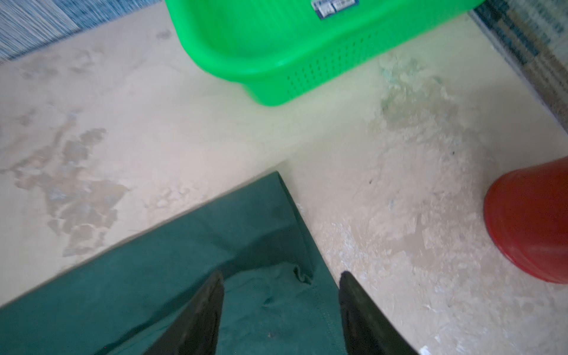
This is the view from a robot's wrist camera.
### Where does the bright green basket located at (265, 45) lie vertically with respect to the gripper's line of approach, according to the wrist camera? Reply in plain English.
To line the gripper up with the bright green basket located at (265, 45) in its own frame, it must move 112 millimeters up.

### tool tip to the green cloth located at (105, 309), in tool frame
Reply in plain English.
From the current fingertip position, the green cloth located at (105, 309) is reached by moving 170 millimeters to the left, 110 millimeters down and 59 millimeters forward.

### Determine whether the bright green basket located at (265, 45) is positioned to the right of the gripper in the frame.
no

